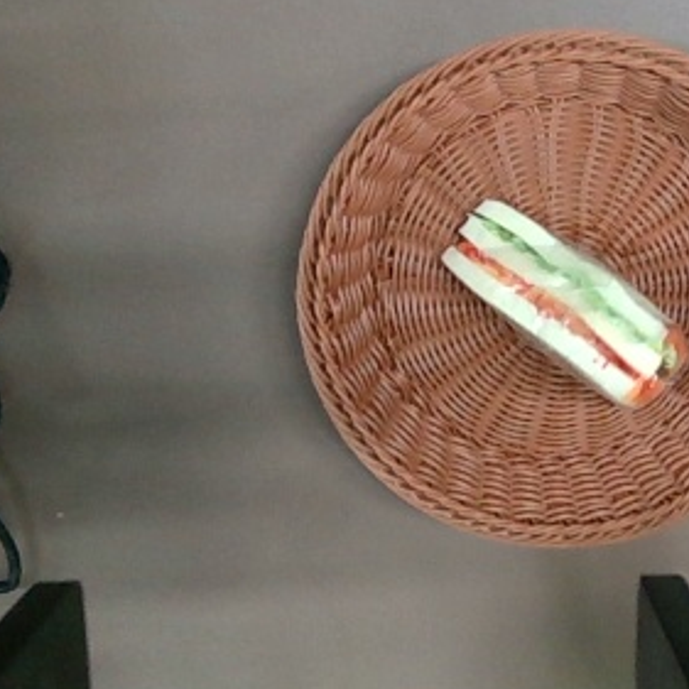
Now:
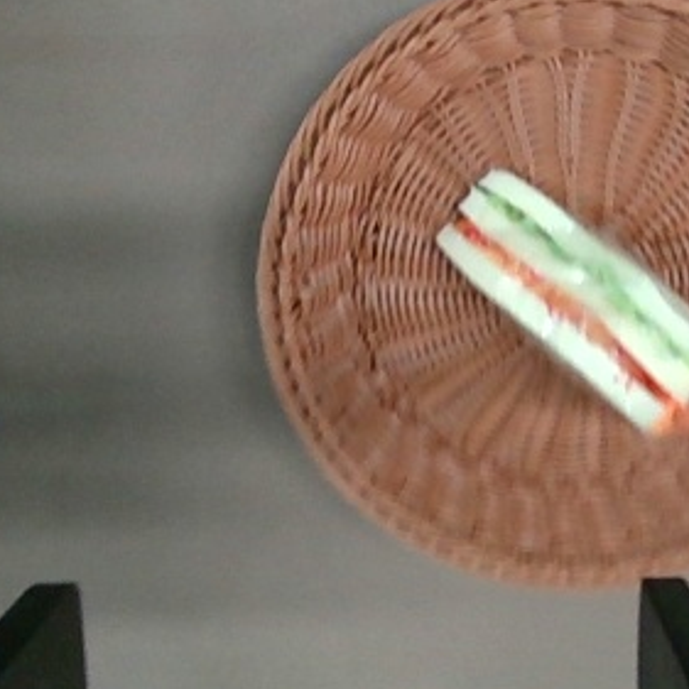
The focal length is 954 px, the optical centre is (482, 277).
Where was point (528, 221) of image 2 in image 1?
[517, 240]
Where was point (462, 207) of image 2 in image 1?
[462, 231]
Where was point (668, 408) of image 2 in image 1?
[637, 382]
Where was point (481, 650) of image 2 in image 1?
[495, 609]
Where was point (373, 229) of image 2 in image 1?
[389, 252]
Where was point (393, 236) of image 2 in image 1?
[406, 258]
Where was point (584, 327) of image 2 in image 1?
[567, 322]
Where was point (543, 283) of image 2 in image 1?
[531, 289]
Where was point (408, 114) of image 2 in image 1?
[414, 156]
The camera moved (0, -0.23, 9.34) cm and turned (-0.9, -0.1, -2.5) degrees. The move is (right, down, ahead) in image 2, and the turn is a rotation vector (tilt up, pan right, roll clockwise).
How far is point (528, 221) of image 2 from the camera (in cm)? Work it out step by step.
Match in image 1: (517, 240)
Lens distortion: small
Without the rotation = (517, 240) rotated by (0.9, 0.1, 2.5) degrees = (521, 227)
Shift in x = 521 − 528 = -7 px, too small to triangulate
Depth ≈ 42.3 cm
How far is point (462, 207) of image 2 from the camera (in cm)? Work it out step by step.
Match in image 1: (462, 231)
Lens distortion: small
Without the rotation = (462, 231) rotated by (0.9, 0.1, 2.5) degrees = (466, 215)
Shift in y = 215 − 207 = 8 px, too small to triangulate
Depth ≈ 44.6 cm
